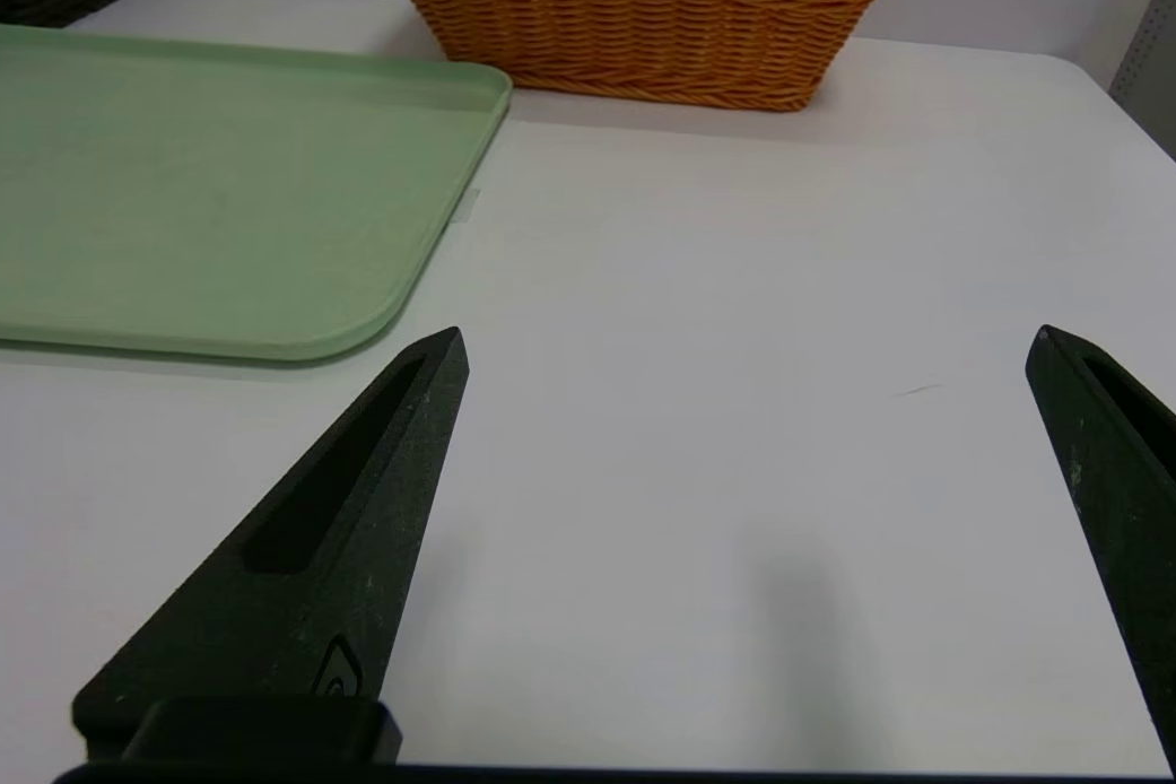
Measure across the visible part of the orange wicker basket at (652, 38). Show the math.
Physical span ~ 23.9 cm
Opposite edges: (437, 41), (845, 41)
Apparent span = 845 - 437 = 408 px
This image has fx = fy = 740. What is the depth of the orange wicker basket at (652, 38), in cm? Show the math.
Depth = focal length * physical span / apparent span = 740 * 23.9 / 408 = 43.3 cm
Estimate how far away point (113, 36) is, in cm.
44.1
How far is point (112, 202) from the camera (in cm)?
32.5
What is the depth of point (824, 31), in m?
0.407
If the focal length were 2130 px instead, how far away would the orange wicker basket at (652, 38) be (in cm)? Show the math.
Depth = focal length * physical span / apparent span = 2130 * 23.9 / 408 = 124.8 cm
